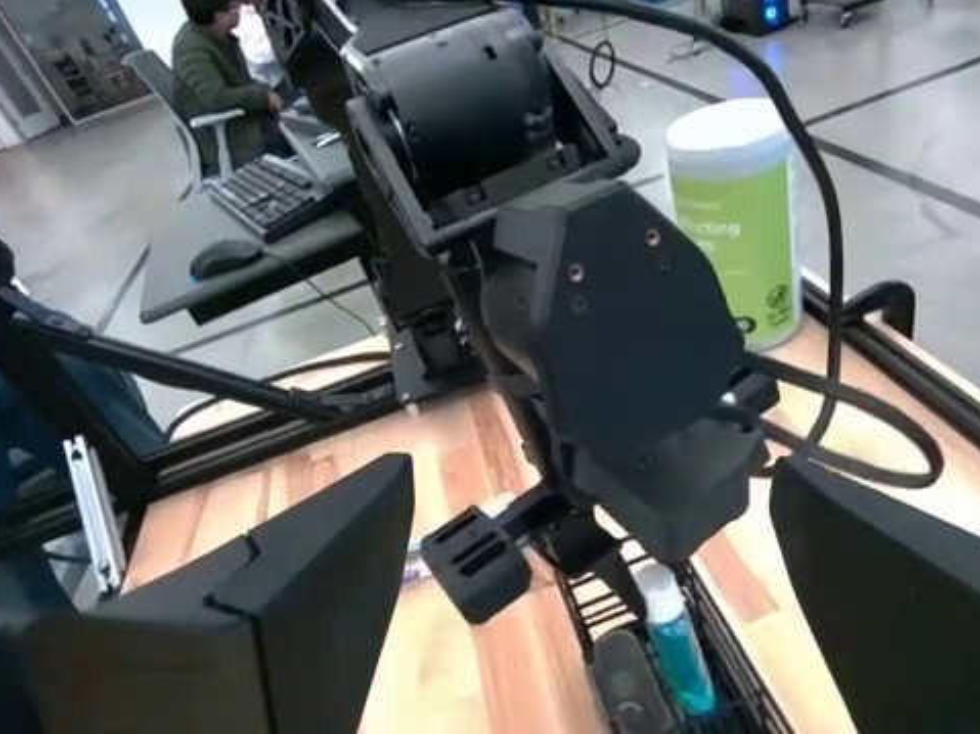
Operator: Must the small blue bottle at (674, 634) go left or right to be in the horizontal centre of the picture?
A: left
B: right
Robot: A
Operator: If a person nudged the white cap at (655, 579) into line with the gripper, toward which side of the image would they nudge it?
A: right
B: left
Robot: B
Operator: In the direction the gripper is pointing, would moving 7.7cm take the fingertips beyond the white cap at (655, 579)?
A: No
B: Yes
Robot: A
